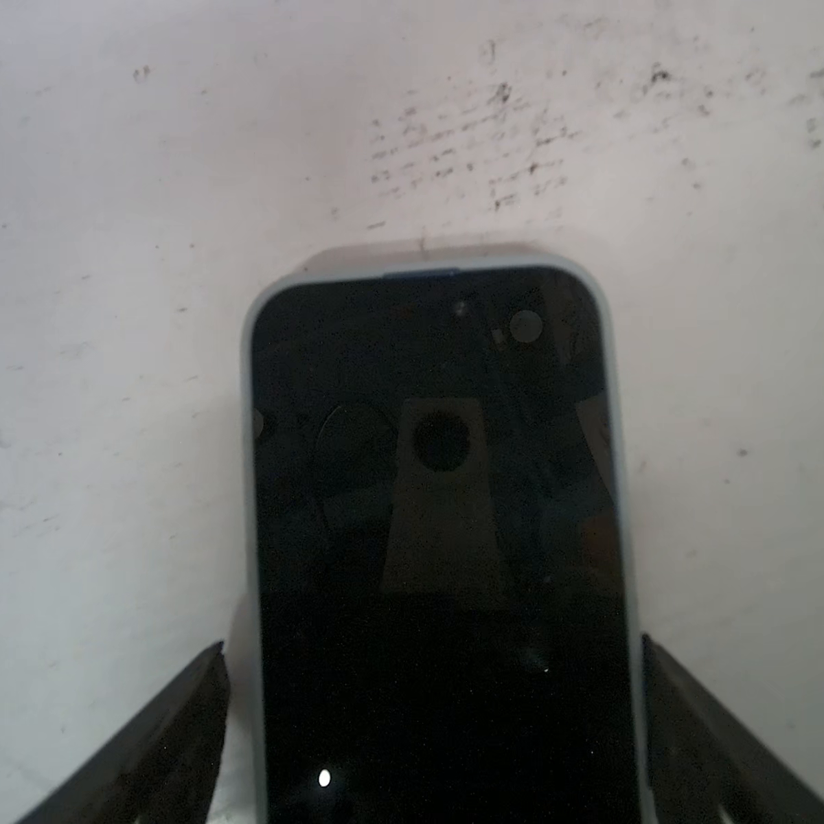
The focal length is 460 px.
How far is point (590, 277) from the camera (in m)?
0.104
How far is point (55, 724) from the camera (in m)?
0.098
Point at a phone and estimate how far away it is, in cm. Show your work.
Position in the image: (444, 699)
Endpoints: (249, 563), (621, 535)
Span in pixels = √((621 - 249)² + (563 - 535)²) = 373 px
Actual span ≈ 7.7 cm
Depth = focal length · actual span / span in pixels = 460 · 7.7 / 373 = 9.5 cm
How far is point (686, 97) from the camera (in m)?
0.107
